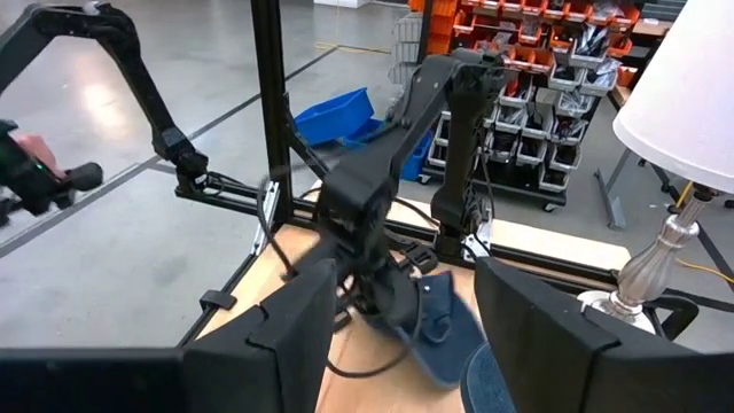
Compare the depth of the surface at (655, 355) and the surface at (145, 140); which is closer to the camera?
the surface at (655, 355)
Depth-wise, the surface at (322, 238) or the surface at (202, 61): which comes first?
the surface at (322, 238)
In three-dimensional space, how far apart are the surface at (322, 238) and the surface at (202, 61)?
approx. 4.20m
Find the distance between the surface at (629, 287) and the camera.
approx. 0.58m
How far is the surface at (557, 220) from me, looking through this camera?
approx. 2.30m
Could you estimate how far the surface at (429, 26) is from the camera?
approx. 2.49m
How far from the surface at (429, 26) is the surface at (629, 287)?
approx. 2.34m
